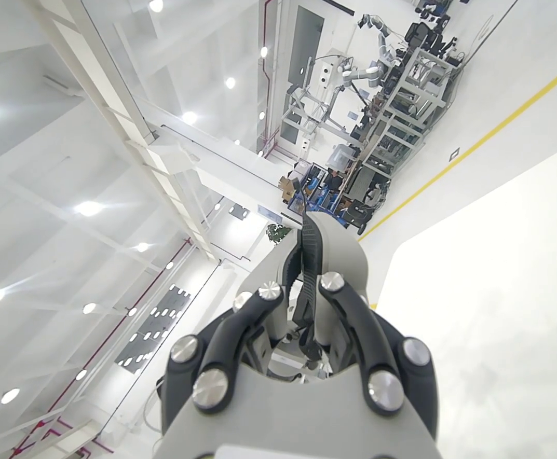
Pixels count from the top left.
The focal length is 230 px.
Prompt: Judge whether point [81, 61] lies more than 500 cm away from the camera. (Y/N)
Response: N.

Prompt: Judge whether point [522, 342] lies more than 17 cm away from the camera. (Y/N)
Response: Y.

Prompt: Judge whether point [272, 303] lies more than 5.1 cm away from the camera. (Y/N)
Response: Y.

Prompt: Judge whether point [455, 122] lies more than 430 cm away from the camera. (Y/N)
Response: N.

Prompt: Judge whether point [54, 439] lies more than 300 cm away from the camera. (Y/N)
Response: Y.

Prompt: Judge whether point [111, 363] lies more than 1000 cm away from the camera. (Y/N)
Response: N.

